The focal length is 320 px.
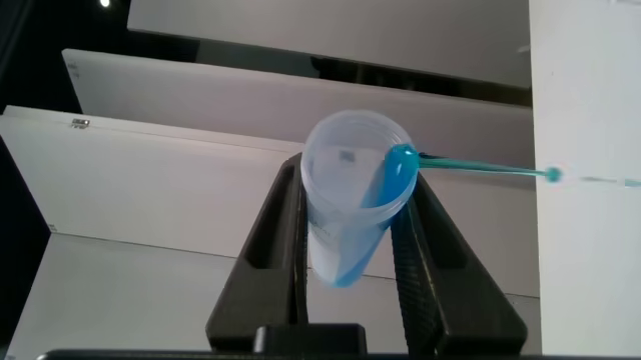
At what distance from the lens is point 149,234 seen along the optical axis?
1069 millimetres

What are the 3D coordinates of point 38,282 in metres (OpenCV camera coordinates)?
(-0.911, 0.343, 1.058)

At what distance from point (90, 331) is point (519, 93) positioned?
6.272 ft

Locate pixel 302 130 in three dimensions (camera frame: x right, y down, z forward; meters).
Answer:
(-0.038, -0.159, 1.064)

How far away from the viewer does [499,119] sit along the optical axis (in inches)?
38.81

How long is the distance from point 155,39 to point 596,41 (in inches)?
62.67

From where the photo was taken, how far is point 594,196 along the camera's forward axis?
0.886 ft

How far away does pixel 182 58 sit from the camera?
1.46 metres

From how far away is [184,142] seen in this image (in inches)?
32.74

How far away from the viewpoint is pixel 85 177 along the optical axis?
946 millimetres

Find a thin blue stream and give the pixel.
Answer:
[481, 167]

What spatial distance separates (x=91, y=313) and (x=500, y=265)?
129.5 cm

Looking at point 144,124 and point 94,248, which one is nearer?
point 144,124

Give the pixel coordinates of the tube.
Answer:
(350, 216)

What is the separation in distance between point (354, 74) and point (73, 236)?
1253 millimetres

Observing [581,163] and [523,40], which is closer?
[581,163]

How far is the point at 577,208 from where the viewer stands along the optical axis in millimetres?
286

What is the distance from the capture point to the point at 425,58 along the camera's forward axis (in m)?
1.39

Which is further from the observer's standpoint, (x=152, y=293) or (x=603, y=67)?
(x=152, y=293)
